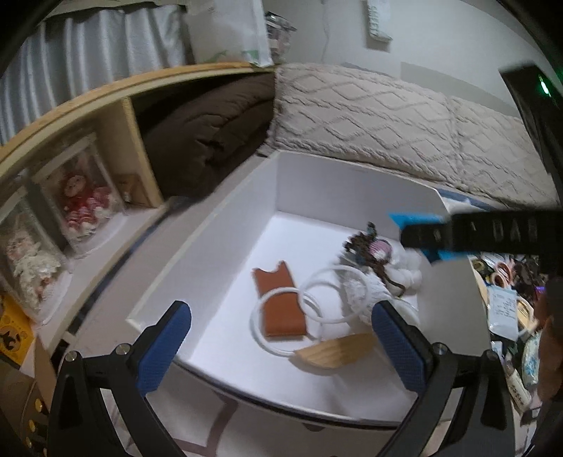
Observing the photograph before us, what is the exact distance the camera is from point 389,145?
1.761 feet

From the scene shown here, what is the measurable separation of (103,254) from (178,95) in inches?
20.62

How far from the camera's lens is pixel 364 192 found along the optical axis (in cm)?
31.2

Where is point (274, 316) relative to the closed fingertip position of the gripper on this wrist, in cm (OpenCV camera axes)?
(-0.5, 4.6, 9.1)

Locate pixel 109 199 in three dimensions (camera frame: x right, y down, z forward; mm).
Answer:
(-364, -91, 352)

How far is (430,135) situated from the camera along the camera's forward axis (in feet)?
1.653

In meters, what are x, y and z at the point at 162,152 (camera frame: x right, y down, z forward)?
(-0.236, -0.179, 0.365)

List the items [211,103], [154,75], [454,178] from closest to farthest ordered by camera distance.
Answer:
1. [154,75]
2. [211,103]
3. [454,178]

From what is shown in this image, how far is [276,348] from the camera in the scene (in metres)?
0.208

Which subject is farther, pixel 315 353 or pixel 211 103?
pixel 211 103

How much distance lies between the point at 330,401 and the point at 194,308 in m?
0.164

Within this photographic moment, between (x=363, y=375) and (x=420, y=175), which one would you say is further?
(x=420, y=175)

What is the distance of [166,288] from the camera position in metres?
0.141

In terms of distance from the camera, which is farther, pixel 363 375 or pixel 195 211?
pixel 195 211

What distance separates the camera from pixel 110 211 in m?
0.359

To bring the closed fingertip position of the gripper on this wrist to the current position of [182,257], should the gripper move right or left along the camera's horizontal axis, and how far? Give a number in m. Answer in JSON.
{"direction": "left", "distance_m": 0.074}

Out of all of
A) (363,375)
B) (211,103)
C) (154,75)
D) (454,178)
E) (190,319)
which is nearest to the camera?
(190,319)

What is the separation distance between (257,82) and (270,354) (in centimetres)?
69.2

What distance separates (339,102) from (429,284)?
57.4cm

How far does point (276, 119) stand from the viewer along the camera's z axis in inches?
24.12

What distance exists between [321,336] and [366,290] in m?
0.070

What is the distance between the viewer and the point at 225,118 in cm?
40.9

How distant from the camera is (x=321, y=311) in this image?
240 millimetres

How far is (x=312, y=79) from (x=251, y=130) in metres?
0.289

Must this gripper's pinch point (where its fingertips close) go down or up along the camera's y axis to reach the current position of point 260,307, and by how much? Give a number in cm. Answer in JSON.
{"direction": "down", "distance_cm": 4.0}

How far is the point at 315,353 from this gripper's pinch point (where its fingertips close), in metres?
0.102

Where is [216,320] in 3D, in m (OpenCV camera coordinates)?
(-0.073, 0.091, 0.232)
